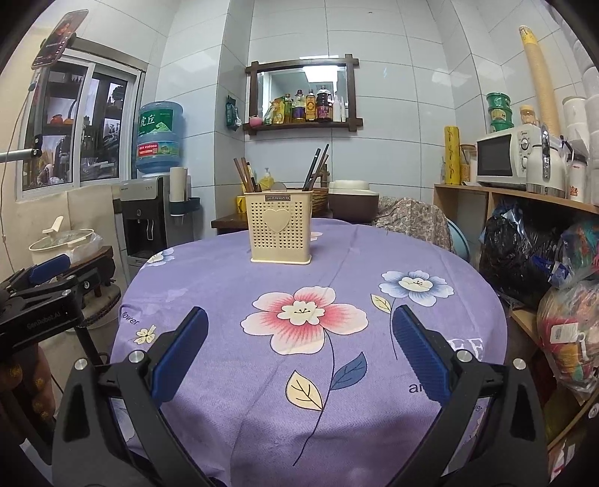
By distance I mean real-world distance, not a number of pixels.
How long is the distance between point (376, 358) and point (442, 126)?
5.228 feet

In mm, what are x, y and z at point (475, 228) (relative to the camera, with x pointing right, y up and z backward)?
(1026, 79, -1068)

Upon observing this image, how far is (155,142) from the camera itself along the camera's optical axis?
0.90m

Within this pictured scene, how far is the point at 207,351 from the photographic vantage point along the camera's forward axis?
0.22m

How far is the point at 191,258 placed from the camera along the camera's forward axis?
0.53 m

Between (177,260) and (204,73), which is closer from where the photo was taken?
(177,260)

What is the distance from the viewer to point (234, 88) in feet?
3.93

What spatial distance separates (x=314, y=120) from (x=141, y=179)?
1036 millimetres

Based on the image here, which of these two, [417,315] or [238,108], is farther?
[238,108]

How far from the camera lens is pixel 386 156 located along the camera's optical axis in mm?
1329

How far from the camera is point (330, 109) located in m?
1.22

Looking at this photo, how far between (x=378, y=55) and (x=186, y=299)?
175.2 centimetres

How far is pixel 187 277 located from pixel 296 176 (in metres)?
1.17

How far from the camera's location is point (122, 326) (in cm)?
23.9

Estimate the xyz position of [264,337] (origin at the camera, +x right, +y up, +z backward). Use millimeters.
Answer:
(-43, -114, -256)

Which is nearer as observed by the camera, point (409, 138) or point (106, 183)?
point (106, 183)

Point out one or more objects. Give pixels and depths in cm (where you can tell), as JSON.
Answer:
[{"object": "purple flowered cloth", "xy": [307, 318], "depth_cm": 29.6}, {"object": "cream perforated utensil holder", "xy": [280, 232], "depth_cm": 48.4}, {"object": "microwave", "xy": [505, 161]}]

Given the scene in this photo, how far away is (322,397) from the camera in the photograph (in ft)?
0.55
